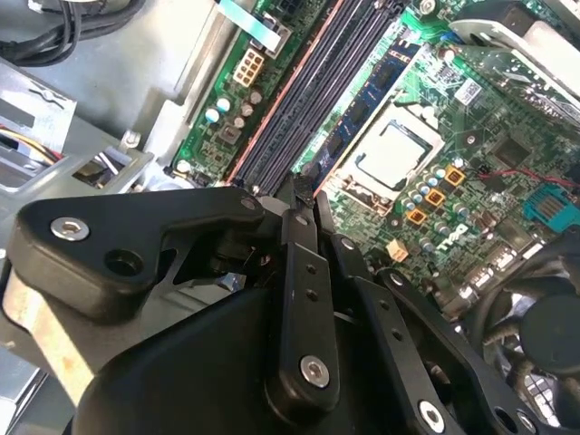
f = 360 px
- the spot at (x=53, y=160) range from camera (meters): 0.241
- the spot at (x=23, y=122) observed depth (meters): 0.182
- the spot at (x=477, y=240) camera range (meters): 0.272
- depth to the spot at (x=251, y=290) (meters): 0.088
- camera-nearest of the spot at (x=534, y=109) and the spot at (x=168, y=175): spot at (x=534, y=109)
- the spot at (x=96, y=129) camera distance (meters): 0.231
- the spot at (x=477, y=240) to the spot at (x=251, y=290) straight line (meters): 0.239
